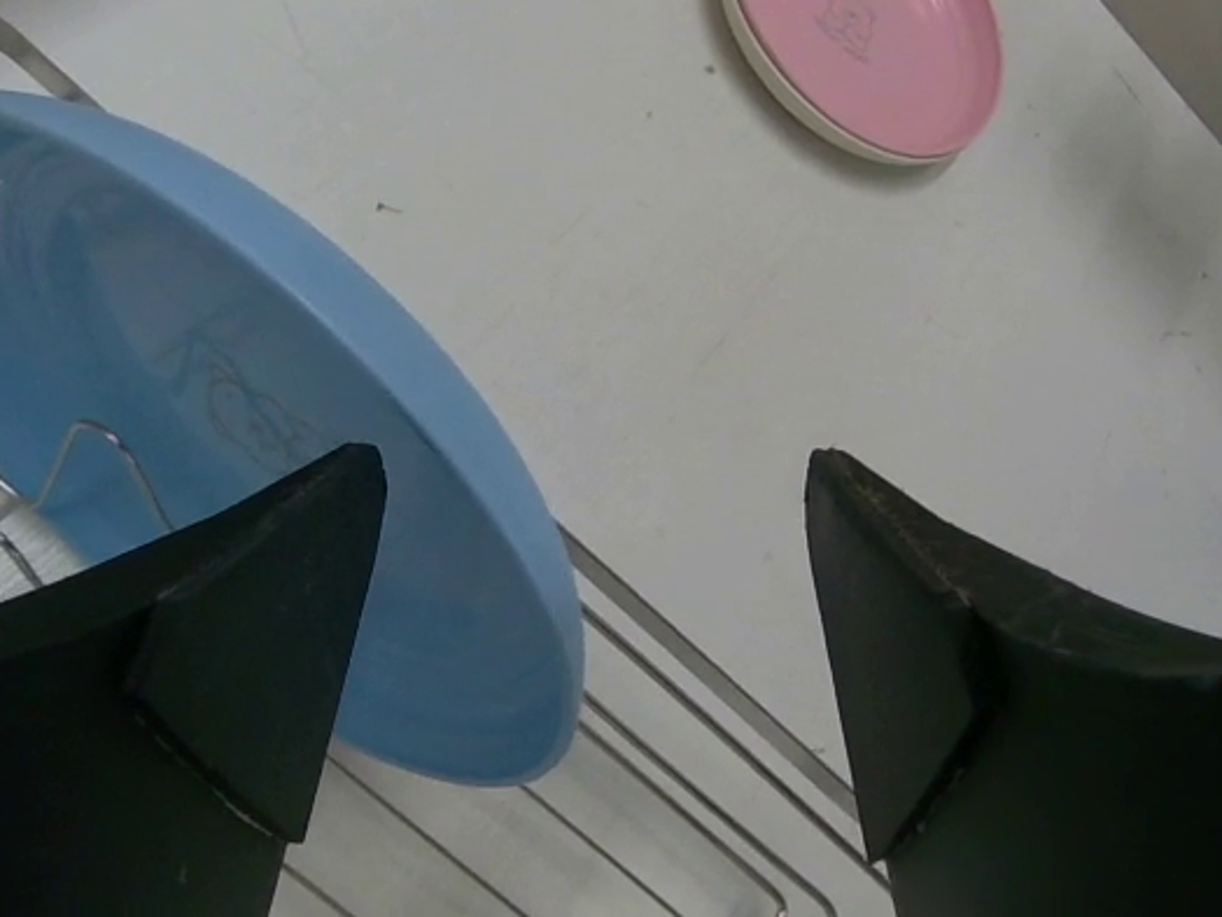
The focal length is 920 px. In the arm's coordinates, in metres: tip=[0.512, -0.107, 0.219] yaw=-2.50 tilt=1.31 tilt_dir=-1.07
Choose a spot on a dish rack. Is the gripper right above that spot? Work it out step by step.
Dish rack: pixel (689, 806)
Where the gripper would land: (559, 485)
Gap right in the picture ≈ 0.143 m
Gap up in the picture ≈ -0.067 m
Picture right, in the arm's axes = (cos(yaw), sin(yaw)) = (cos(-2.50), sin(-2.50)) = (-0.801, -0.598)
Picture up, in the arm's axes = (-sin(yaw), cos(yaw)) = (0.598, -0.801)
Move = gap right × picture right + gap up × picture up = 0.143 × (-0.801, -0.598) + (-0.067) × (0.598, -0.801) = (-0.155, -0.032) m
Target = tip + move = (0.512, -0.107) + (-0.155, -0.032) = (0.357, -0.139) m
Length of the move = √((-0.155)² + (-0.032)²) = 0.158 m
Lined up (within 0.02 m)? 0.158 ≥ 0.02, so no
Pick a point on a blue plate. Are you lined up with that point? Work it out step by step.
Blue plate: pixel (92, 274)
Where the gripper would land: (559, 485)
Gap right in the picture ≈ -0.083 m
Gap up in the picture ≈ 0.049 m
Picture right, in the arm's axes = (cos(yaw), sin(yaw)) = (cos(-2.50), sin(-2.50)) = (-0.801, -0.598)
Picture up, in the arm's axes = (-sin(yaw), cos(yaw)) = (0.598, -0.801)
Move = gap right × picture right + gap up × picture up = -0.083 × (-0.801, -0.598) + 0.049 × (0.598, -0.801) = (0.096, 0.010) m
Target = tip + move = (0.512, -0.107) + (0.096, 0.010) = (0.608, -0.097) m
Length of the move = √(0.096² + 0.010²) = 0.097 m
Lined up (within 0.02 m)? 0.097 ≥ 0.02, so no
